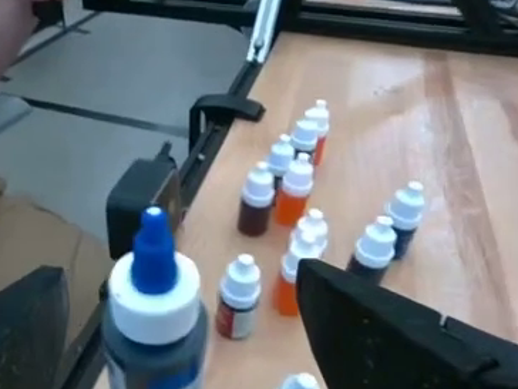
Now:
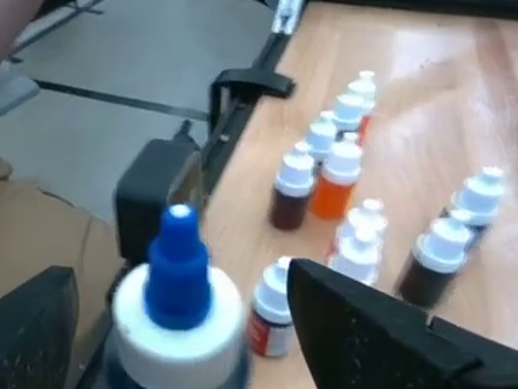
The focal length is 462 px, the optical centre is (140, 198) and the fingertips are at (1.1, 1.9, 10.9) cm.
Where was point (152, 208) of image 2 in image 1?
[136, 213]
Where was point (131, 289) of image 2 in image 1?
[120, 269]
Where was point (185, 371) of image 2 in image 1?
[160, 322]
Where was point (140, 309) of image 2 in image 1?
[127, 281]
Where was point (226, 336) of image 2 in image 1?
[190, 299]
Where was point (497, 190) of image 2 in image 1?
[419, 200]
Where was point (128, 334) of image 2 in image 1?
[119, 298]
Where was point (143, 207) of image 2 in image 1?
[129, 215]
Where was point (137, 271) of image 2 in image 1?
[124, 258]
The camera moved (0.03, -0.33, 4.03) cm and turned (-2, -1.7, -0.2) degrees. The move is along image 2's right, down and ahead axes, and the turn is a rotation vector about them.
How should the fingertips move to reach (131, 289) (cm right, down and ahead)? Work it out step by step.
Match in image 1: (120, 269)
Lens distortion: small
With the camera's turn undone = (120, 269) rotated by (2, 1.7, 0.2) degrees = (134, 252)
Shift in y = 252 - 289 = -37 px
Pixels from centre = 252 - 198 = 54 px
Depth = (focal length · move down - pixels from centre · move ahead) / shift = (462 · (-0.33) - 54 · 4.03) / (-37) = (-152.46 - 217.62) / (-37) = -370.08 / (-37) = 10.0 cm
Right of the camera = (x - centre x) · depth / focal length = (131 - 140) · 10.0 / 462 = -0.2 cm
Down from the camera = (y - centre y) · depth / focal length = (289 - 198) · 10.0 / 462 = 2.0 cm
Offset = (right, down, depth) - fingertips = (-0.2, 2.0, 10.0) - (1.1, 1.9, 10.9) = (-1.3, 0.1, -0.9) cm
Would closing now pinch that exact spot? yes
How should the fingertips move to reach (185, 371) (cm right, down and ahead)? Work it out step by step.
Match in image 1: (160, 322)
Lens distortion: small
With the camera's turn undone = (160, 322) rotated by (2, 1.7, 0.2) degrees = (173, 305)
Shift in y = 305 - 371 = -66 px
Pixels from centre = 305 - 198 = 107 px
Depth = (focal length · move down - pixels from centre · move ahead) / shift = (462 · (-0.33) - 107 · 4.03) / (-66) = (-152.46 - 431.21) / (-66) = -583.67 / (-66) = 8.8 cm
Right of the camera = (x - centre x) · depth / focal length = (185 - 140) · 8.8 / 462 = 0.9 cm
Down from the camera = (y - centre y) · depth / focal length = (371 - 198) · 8.8 / 462 = 3.3 cm
Offset = (right, down, depth) - fingertips = (0.9, 3.3, 8.8) - (1.1, 1.9, 10.9) = (-0.2, 1.4, -2.1) cm
Would closing now pinch that exact spot? yes
